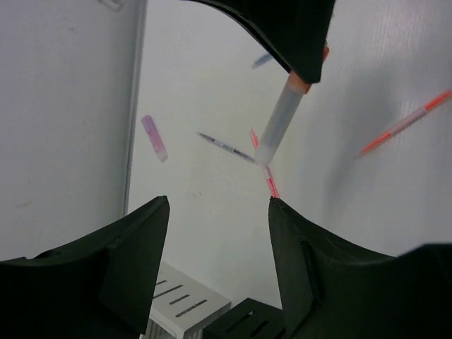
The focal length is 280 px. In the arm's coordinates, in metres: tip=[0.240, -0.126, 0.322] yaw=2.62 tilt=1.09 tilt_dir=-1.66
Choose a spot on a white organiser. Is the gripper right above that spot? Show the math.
White organiser: at (186, 306)
Spot straight below the gripper: (358, 192)
Error right in the image ~ -0.261 m
Error up in the image ~ -0.196 m
Image right, in the arm's axes = (cos(yaw), sin(yaw)) = (cos(2.62), sin(2.62)) = (-0.867, 0.498)
Image up, in the arm's axes = (-sin(yaw), cos(yaw)) = (-0.498, -0.867)
Move = error right * image right + error up * image up = -0.261 * (-0.867, 0.498) + (-0.196) * (-0.498, -0.867) = (0.324, 0.040) m
Goal = tip + move = (0.240, -0.126) + (0.324, 0.040) = (0.564, -0.086) m
Length of the move = sqrt(0.324**2 + 0.040**2) = 0.326 m
Lined up (within 0.02 m)? 0.326 >= 0.02, so no
